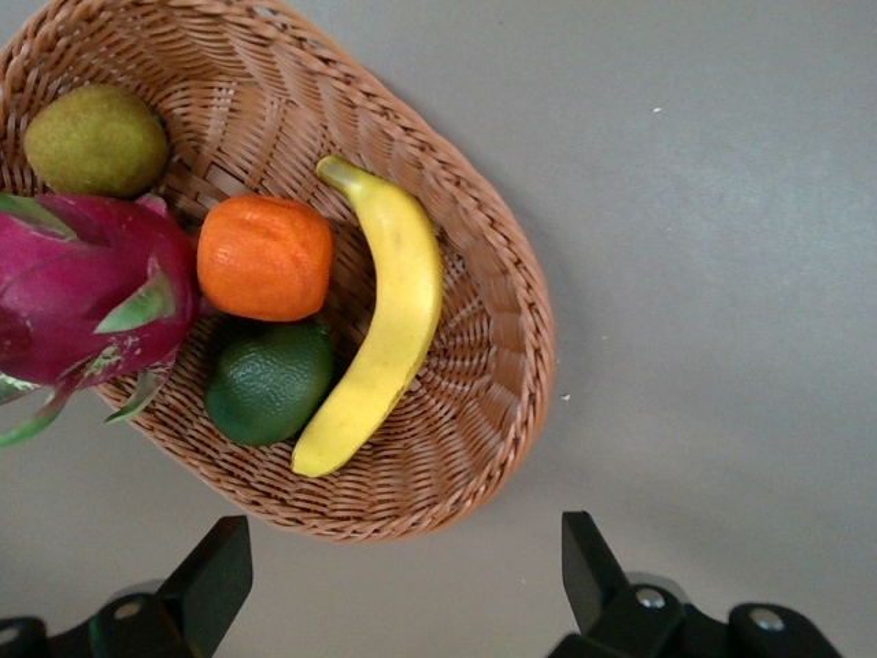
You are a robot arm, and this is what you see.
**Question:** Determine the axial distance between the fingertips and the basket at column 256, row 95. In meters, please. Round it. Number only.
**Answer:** 0.17

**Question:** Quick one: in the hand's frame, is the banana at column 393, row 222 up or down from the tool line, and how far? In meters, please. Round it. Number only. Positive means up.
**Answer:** 0.10

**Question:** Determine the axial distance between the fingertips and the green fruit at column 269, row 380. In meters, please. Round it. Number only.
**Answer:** 0.13

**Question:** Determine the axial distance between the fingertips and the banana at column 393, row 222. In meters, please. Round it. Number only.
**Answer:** 0.13

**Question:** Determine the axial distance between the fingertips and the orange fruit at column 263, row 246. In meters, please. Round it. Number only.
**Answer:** 0.12

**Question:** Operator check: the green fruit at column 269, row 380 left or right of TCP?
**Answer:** left

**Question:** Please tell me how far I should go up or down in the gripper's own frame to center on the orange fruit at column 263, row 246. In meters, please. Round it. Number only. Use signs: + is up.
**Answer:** 0.09

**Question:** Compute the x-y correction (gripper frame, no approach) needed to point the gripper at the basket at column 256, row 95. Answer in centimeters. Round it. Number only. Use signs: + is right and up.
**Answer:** (-10, 18)

